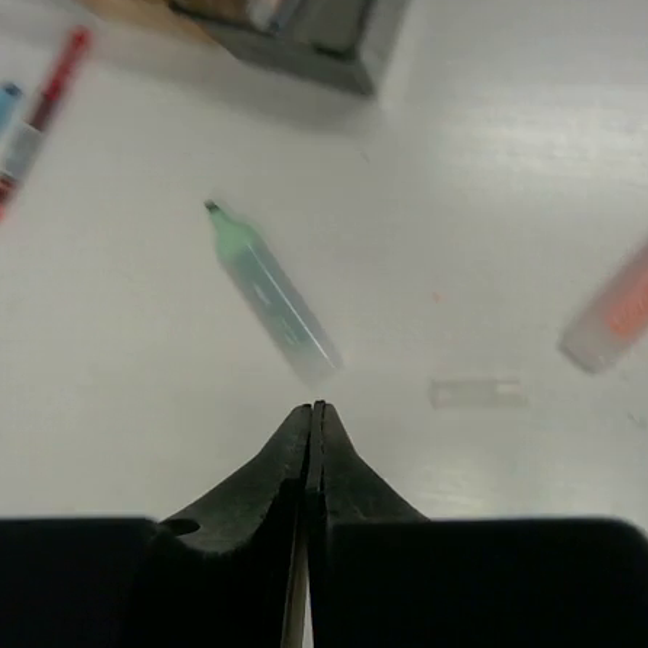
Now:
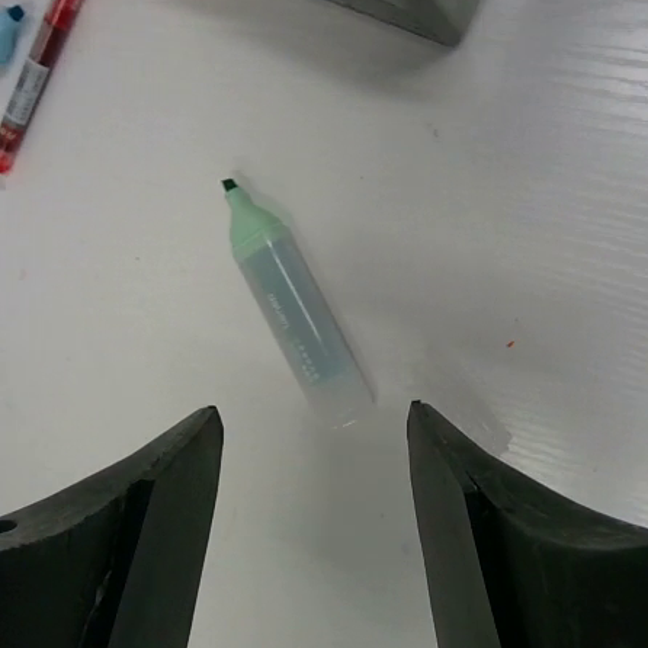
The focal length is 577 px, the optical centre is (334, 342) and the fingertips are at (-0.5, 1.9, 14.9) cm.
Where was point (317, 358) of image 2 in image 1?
[295, 327]
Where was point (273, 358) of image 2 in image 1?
[257, 339]
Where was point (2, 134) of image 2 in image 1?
out of view
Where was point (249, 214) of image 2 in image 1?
[231, 226]
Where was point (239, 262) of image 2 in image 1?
[224, 264]
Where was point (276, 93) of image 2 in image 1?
[242, 140]
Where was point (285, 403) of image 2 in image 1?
[269, 373]
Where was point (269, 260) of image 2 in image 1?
[251, 259]
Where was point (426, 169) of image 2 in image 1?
[360, 183]
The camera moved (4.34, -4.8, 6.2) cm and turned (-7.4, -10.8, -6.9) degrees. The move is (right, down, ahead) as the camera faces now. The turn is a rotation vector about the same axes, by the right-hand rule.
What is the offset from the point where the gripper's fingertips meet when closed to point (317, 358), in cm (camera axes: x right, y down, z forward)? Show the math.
Match in image 1: (295, 327)
Lens distortion: small
Corrected for the turn = (295, 327) rotated by (7.4, 10.8, 6.9) degrees = (411, 253)
Disparity in y = 253 - 358 = -105 px
Pixels from centre = 253 - 342 = -89 px
Depth = (focal length × move down - pixels from centre × move ahead) / disparity = (577 × (-4.8) - (-89) × 6.2) / (-105) = (-2769.6 - (-551.8)) / (-105) = -2217.8 / (-105) = 21.1 cm
Right of the camera = (x - centre x) × depth / focal length = (317 - 334) × 21.1 / 577 = -0.6 cm
Down from the camera = (y - centre y) × depth / focal length = (358 - 342) × 21.1 / 577 = 0.6 cm
From the fingertips = (right, down, depth) - fingertips = (-0.6, 0.6, 21.1) - (-0.5, 1.9, 14.9) = (-0.1, -1.3, 6.2) cm
If I closed now, would that point be between the fingertips? no
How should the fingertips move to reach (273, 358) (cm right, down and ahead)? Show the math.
Match in image 1: (257, 339)
Lens distortion: small
Corrected for the turn = (257, 339) rotated by (7.4, 10.8, 6.9) degrees = (371, 262)
Disparity in x = 371 - 273 = 98 px
Pixels from centre = 371 - 334 = 37 px
Depth = (focal length × move right - pixels from centre × move ahead) / disparity = (577 × 4.34 - 37 × 6.2) / 98 = (2504.18 - 229.4) / 98 = 2274.78 / 98 = 23.2 cm
Right of the camera = (x - centre x) × depth / focal length = (273 - 334) × 23.2 / 577 = -2.5 cm
Down from the camera = (y - centre y) × depth / focal length = (358 - 342) × 23.2 / 577 = 0.6 cm
From the fingertips = (right, down, depth) - fingertips = (-2.5, 0.6, 23.2) - (-0.5, 1.9, 14.9) = (-2.0, -1.3, 8.3) cm
If I closed now, would that point be between the fingertips? no
